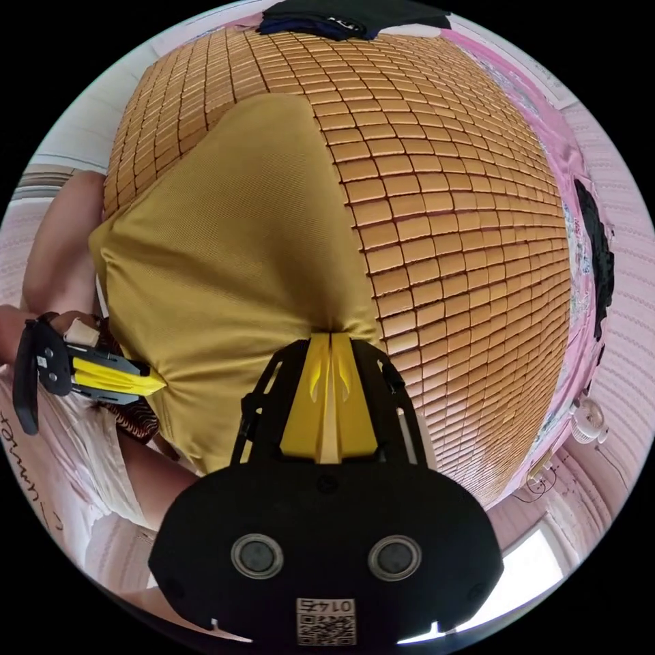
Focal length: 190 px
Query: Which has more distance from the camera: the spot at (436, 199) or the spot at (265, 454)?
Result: The spot at (436, 199) is further.
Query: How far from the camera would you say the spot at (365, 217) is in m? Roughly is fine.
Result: Approximately 0.17 meters.
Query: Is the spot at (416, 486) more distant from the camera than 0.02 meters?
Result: yep
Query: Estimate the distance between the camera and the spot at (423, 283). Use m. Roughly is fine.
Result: The depth is 0.19 meters.
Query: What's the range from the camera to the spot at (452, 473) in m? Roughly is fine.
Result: It's 0.33 meters away.
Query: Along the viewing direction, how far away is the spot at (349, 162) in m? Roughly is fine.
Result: Looks like 0.15 meters.
